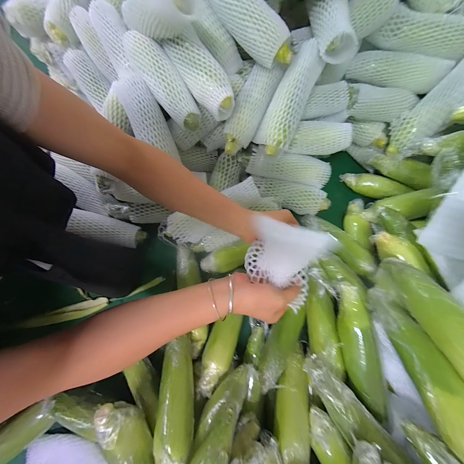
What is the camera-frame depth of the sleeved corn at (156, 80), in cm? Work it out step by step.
Opposite edges: (127, 30), (197, 126)
Actual size across the line of sight: about 24.1 cm
Size in pixels = sqrt((197 - 127)^2 + (126 - 30)^2) = 119 px
Focal length: about 200 px
Distance from the camera = focal length * actual size / size in pixels = 200 * 24.1 / 119 = 40.5 cm
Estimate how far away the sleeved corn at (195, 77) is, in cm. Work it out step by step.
Opposite edges: (177, 36), (228, 117)
Actual size across the line of sight: about 18.6 cm
Size in pixels = sqrt((228 - 177)^2 + (117 - 36)^2) = 96 px
Distance from the camera = focal length * actual size / size in pixels = 200 * 18.6 / 96 = 38.8 cm
